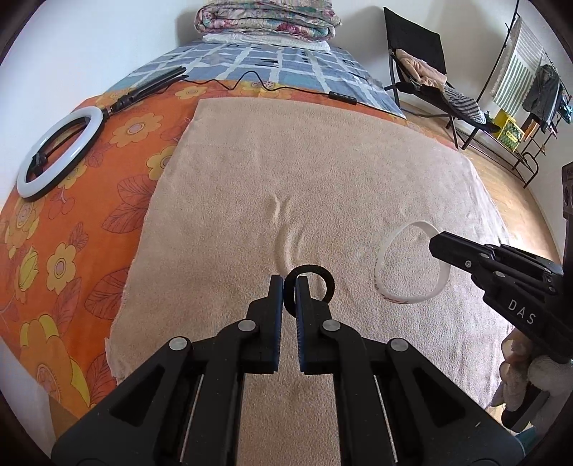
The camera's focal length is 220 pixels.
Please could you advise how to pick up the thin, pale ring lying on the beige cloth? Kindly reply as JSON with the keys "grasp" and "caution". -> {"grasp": "Close the jaws gently across one side of the rim, with one finger inside the ring and one outside.", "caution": "Avoid squeezing hard or pinching the cloth underneath."}
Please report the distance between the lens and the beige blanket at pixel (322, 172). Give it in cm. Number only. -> 27.0
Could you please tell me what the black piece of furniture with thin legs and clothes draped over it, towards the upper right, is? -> A folding chair
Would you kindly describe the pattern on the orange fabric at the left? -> Large flowers and leaves
